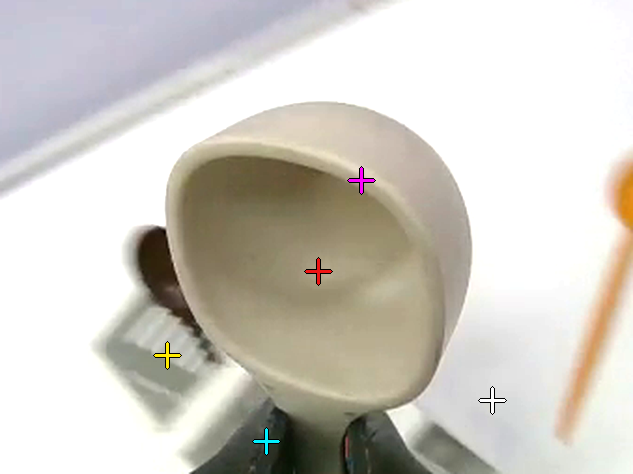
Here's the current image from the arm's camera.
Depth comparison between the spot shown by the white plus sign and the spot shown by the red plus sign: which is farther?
spot shown by the white plus sign

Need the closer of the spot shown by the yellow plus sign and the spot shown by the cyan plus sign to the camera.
spot shown by the cyan plus sign

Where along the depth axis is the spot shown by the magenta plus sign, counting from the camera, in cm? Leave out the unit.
10.4

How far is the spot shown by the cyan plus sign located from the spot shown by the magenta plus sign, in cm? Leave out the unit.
4.2

